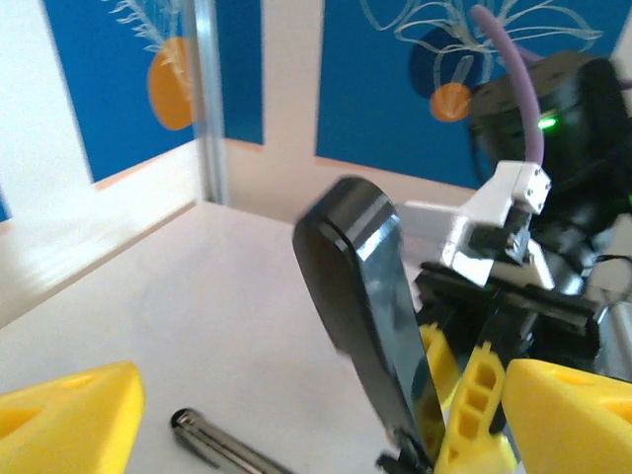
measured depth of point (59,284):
0.585 meters
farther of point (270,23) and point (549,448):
point (270,23)
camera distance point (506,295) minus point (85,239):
-0.414 meters
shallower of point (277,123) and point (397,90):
point (397,90)
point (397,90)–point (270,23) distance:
0.252 meters
